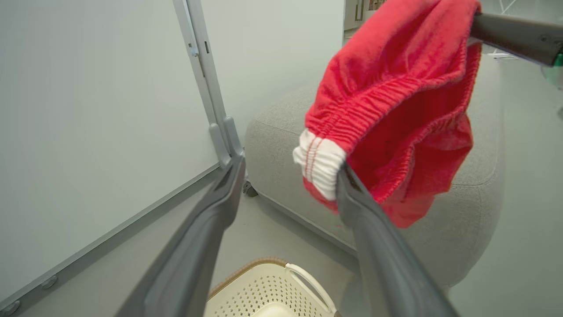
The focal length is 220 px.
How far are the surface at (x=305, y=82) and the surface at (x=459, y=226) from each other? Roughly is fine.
~0.95 meters

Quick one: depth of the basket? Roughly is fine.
~0.44 meters

